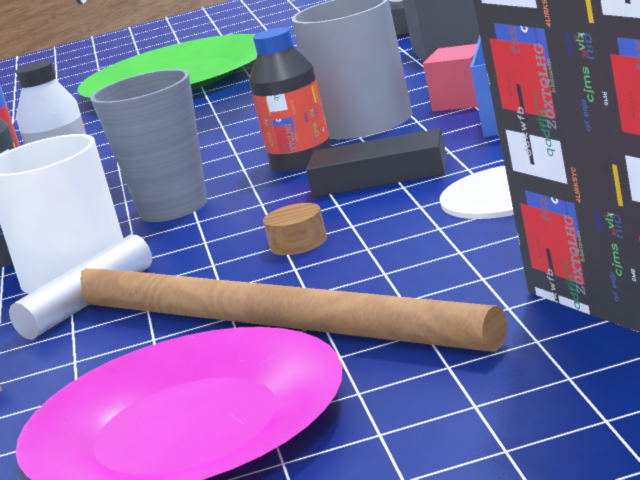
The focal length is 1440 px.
(1) Next, the distance between the mug at (355, 65) and the bottle at (286, 102). I need it in meters.
Solution: About 0.079 m, straight-line.
(2) how far away is the plate at (182, 407) from the camera in this shot
I need it in meters.
Solution: It's about 0.787 m away.
(3) If you measured from the camera, would pixel (258, 293) or the bottle at (286, 102) be closer?
Solution: Pixel (258, 293).
(4) Estimate, in the real 3D scene, the distance from the plate at (182, 407) to pixel (258, 293). I need it in meters.
Solution: Estimated: 0.104 m.
(5) Depth reading at the mug at (355, 65) in meters?
Solution: That's 1.176 m.
(6) Which one is closer to the lens, pixel (49, 128) or pixel (294, 310), in this image?
Solution: Should be pixel (294, 310).
